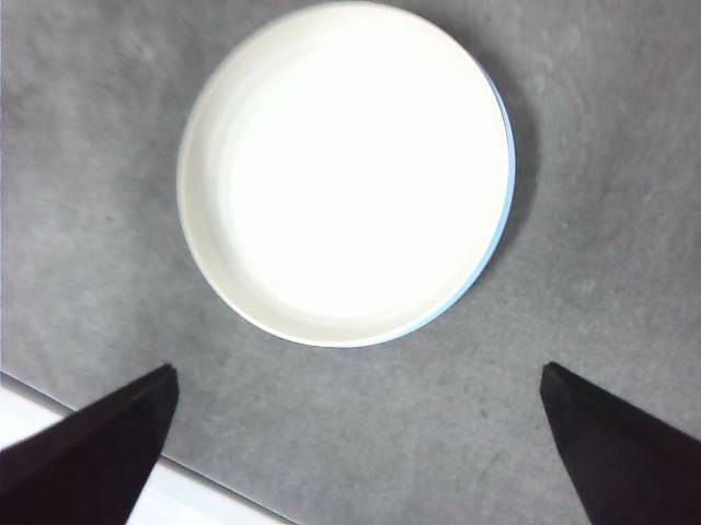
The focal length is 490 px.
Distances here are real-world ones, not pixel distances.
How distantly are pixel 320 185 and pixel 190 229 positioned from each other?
0.095 meters

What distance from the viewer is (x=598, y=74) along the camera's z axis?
27.3 centimetres

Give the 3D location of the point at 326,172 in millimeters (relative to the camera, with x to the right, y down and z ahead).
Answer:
(-21, -58, 320)

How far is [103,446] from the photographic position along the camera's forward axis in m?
0.093

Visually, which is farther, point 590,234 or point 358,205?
point 358,205

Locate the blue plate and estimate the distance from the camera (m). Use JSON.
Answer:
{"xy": [498, 224], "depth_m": 0.262}

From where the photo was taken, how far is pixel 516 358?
0.911 feet

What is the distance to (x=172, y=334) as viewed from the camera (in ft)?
1.191

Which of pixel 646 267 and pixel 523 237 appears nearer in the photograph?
pixel 646 267

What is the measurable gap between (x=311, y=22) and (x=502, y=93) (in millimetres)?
124

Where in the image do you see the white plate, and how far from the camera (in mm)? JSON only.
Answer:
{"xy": [345, 168], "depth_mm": 318}

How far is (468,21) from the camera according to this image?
304 millimetres

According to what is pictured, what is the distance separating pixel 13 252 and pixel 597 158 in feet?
1.502

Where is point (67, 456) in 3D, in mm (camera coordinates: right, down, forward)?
(-49, 33, 83)

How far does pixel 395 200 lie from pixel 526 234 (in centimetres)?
8.0

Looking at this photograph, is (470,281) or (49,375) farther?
(49,375)

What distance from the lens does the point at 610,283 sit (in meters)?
0.263

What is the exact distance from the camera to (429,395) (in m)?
0.294

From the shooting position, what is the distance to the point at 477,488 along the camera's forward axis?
0.280m
